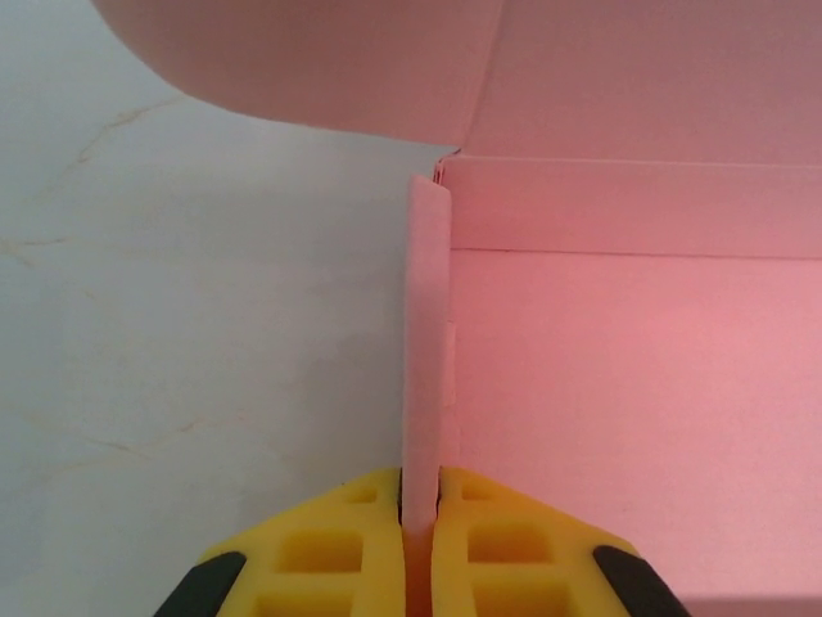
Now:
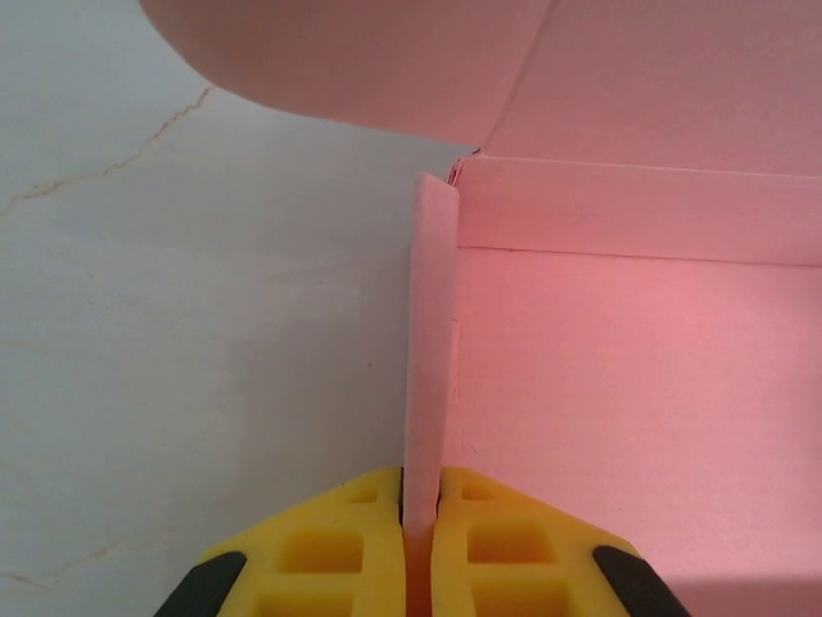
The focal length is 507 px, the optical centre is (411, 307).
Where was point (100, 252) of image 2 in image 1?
[175, 169]
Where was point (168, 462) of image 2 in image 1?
[240, 350]
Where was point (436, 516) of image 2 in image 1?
on the gripper
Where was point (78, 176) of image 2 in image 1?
[155, 105]
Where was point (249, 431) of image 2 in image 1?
[310, 322]
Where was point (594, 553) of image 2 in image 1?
on the gripper
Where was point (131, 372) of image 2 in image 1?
[205, 271]
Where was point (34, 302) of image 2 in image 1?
[122, 214]
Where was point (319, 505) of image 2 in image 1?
on the gripper
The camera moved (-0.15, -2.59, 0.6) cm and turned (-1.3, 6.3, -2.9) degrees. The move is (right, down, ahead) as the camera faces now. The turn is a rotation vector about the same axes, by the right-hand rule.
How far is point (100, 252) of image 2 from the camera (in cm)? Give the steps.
Same point in image 1: (175, 169)
Lens distortion: small
With the camera's turn undone = (175, 169) rotated by (1.3, -6.3, 2.9) degrees = (110, 134)
Disparity in y = 134 - 252 = -118 px
Pixels from centre = 134 - 307 = -173 px
Depth = (focal length * move down - pixels from centre * move ahead) / disparity = (507 * (-2.59) - (-173) * 0.6) / (-118) = (-1313.13 - (-103.8)) / (-118) = -1209.33 / (-118) = 10.2 cm
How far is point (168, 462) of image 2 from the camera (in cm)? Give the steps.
Same point in image 1: (240, 350)
Lens distortion: small
With the camera's turn undone = (240, 350) rotated by (1.3, -6.3, 2.9) degrees = (174, 330)
Disparity in y = 330 - 462 = -132 px
Pixels from centre = 330 - 307 = 23 px
Depth = (focal length * move down - pixels from centre * move ahead) / disparity = (507 * (-2.59) - 23 * 0.6) / (-132) = (-1313.13 - 13.8) / (-132) = -1326.93 / (-132) = 10.1 cm
